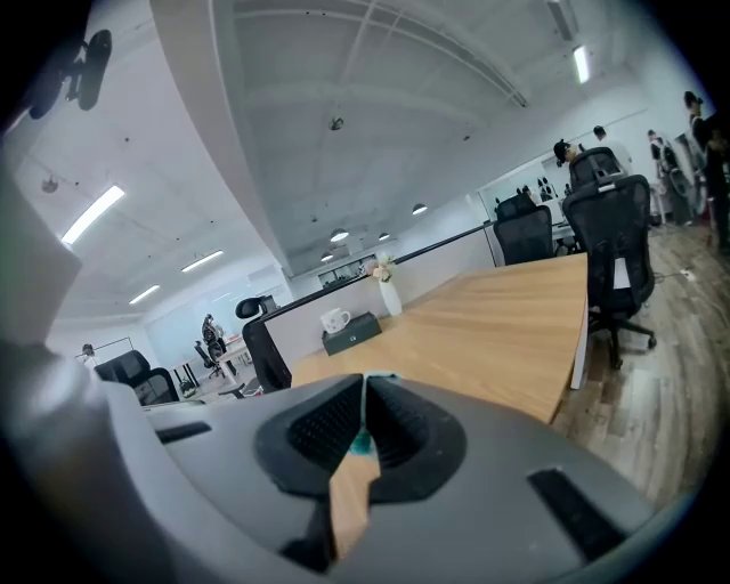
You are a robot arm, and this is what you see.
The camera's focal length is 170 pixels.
The distance between the lens and the point at column 370, row 137 is 2.5m.
In camera coordinates, the point at column 416, row 321 has a depth of 0.7m.
The 3D distance between the point at column 416, row 321 and the point at column 338, row 205 comes to 4.6m.
The distance between the lens and the point at column 335, row 217 is 5.0m.
The point at column 338, row 205 sits deeper in the scene than the point at column 233, row 217, by 1.2m.
In camera coordinates, the point at column 404, row 351 has a depth of 0.5m.
The point at column 468, row 303 lies at roughly 0.6m from the camera.
The actual distance between the point at column 370, row 137 and the point at column 468, row 303 is close to 3.5m.
